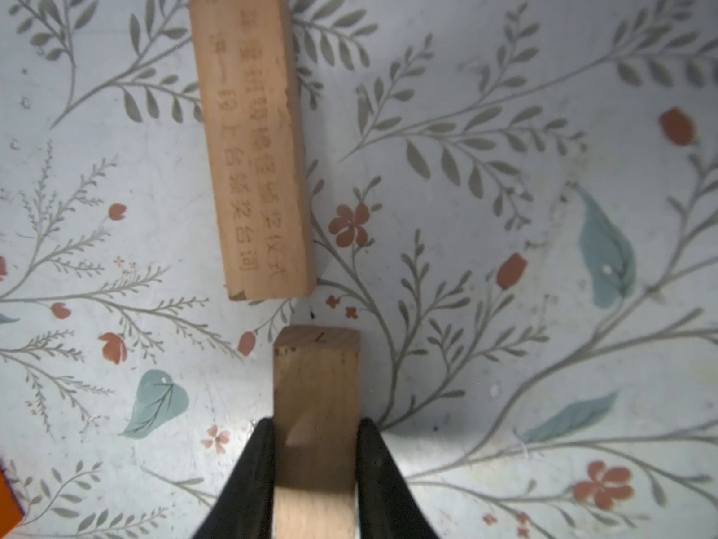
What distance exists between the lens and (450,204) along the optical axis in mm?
91

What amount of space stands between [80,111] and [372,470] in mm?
135

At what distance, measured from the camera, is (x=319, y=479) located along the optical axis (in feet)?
0.281

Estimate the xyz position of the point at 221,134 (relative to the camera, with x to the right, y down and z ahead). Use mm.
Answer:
(-37, -34, 76)

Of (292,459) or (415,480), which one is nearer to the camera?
(292,459)

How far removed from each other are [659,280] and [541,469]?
61 mm

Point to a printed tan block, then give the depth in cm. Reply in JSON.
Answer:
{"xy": [257, 154], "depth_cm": 7.7}

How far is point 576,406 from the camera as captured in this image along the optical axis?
10.0 centimetres

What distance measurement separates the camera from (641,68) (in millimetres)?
85

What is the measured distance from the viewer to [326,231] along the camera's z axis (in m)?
0.093

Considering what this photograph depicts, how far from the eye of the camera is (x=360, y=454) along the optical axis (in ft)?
0.274

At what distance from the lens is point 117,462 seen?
0.359 feet

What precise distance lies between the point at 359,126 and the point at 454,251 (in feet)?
0.145

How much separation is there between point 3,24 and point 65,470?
0.516ft

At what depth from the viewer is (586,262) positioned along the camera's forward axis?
9.3 centimetres

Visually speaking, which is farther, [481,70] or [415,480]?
[415,480]

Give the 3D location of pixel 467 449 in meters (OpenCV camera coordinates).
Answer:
(0.034, 0.054, 0.104)

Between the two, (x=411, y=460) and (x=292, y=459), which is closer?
(x=292, y=459)
